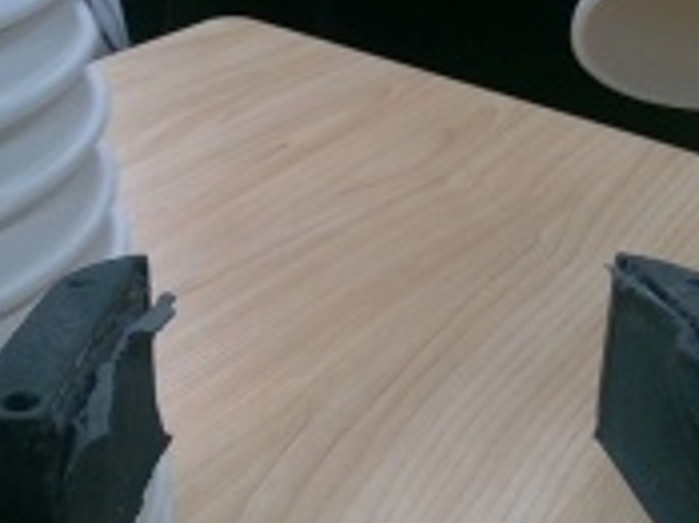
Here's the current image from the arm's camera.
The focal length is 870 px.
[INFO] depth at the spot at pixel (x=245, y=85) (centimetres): 54.0
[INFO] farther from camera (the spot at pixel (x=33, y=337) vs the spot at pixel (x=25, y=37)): spot at pixel (x=25, y=37)
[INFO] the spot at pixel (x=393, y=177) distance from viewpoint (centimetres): 44.9
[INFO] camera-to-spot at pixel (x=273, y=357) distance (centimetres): 33.1
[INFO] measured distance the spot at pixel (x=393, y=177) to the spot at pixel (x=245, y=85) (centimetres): 14.3
